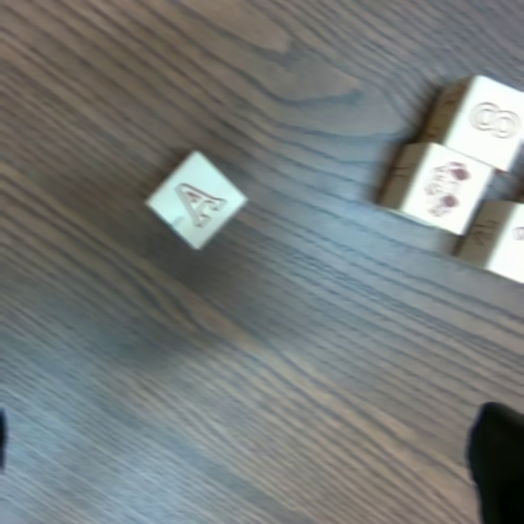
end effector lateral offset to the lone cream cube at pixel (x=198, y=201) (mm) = left 8
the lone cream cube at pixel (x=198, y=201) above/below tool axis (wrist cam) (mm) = up 10
